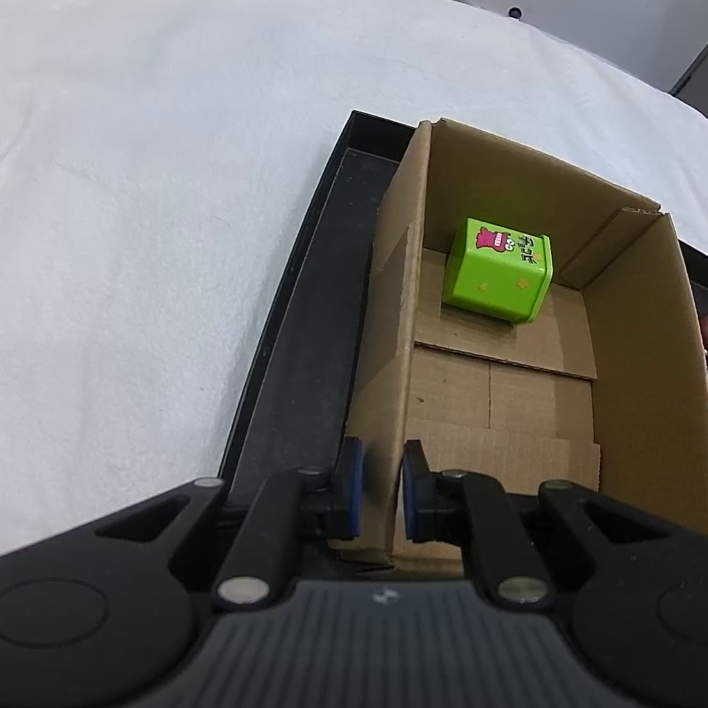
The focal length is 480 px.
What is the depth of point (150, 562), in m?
0.060
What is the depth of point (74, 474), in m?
0.198
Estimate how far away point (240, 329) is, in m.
0.254
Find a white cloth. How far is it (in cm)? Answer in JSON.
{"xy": [100, 198], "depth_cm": 26.5}
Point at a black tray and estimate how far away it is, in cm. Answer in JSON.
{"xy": [286, 371], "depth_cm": 25.0}
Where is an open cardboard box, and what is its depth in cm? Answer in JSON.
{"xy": [633, 320], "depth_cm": 25.2}
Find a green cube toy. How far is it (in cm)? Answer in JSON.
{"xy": [496, 270], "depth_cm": 24.7}
